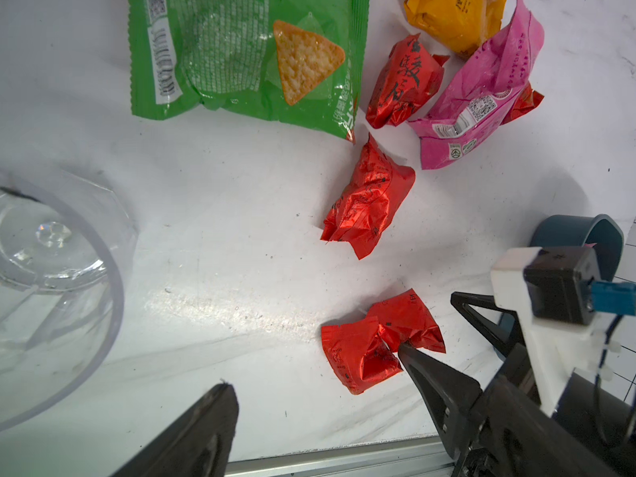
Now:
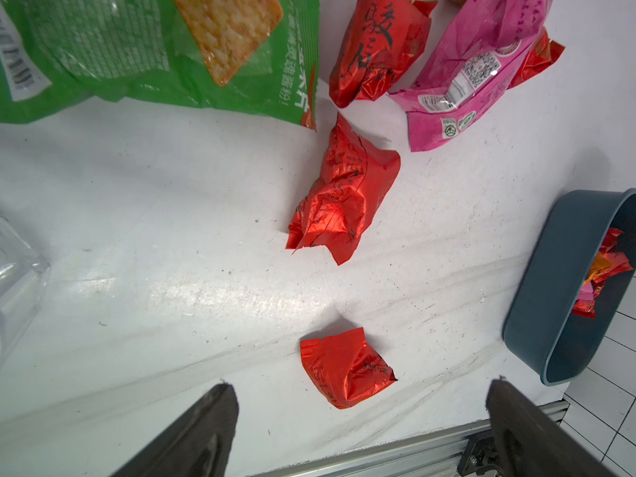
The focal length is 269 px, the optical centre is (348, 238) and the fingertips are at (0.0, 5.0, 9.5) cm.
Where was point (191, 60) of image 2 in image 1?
[273, 85]
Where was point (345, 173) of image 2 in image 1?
[375, 179]
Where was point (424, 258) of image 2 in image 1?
[428, 263]
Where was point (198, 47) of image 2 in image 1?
[280, 76]
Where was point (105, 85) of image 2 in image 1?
[214, 98]
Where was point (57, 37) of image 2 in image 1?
[193, 62]
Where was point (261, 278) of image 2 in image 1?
[296, 265]
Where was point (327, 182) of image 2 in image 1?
[359, 186]
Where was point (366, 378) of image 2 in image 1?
[379, 362]
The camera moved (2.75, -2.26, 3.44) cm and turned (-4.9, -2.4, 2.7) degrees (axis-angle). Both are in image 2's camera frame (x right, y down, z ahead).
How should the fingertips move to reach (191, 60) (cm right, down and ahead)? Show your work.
Match in image 1: (273, 85)
Lens distortion: small
Without the rotation = (273, 85) rotated by (4.9, 2.4, -2.7) degrees = (273, 59)
Shift in x = 273 - 191 = 82 px
Pixels from centre = 273 - 348 = -75 px
Depth = (focal length × move right - pixels from centre × move ahead) / shift = (269 × 2.75 - (-75) × 3.44) / 82 = (739.75 - (-258)) / 82 = 997.75 / 82 = 12.2 cm
Right of the camera ≈ -7.2 cm
Down from the camera ≈ -7.6 cm
From the fingertips = (right, down, depth) - fingertips = (-7.2, -7.6, 12.2) - (0.0, 5.0, 9.5) = (-7.2, -12.6, 2.7) cm
Between the fingers? no
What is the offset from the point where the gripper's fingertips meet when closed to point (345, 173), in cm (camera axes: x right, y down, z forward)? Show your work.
Match in image 1: (375, 179)
Lens distortion: small
Without the rotation = (375, 179) rotated by (4.9, 2.4, -2.7) degrees = (384, 152)
Shift in x = 384 - 345 = 39 px
Pixels from centre = 384 - 348 = 36 px
Depth = (focal length × move right - pixels from centre × move ahead) / shift = (269 × 2.75 - 36 × 3.44) / 39 = (739.75 - 123.84) / 39 = 615.91 / 39 = 15.8 cm
Right of the camera ≈ -0.2 cm
Down from the camera ≈ -3.6 cm
From the fingertips = (right, down, depth) - fingertips = (-0.2, -3.6, 15.8) - (0.0, 5.0, 9.5) = (-0.2, -8.6, 6.3) cm
Between the fingers? no
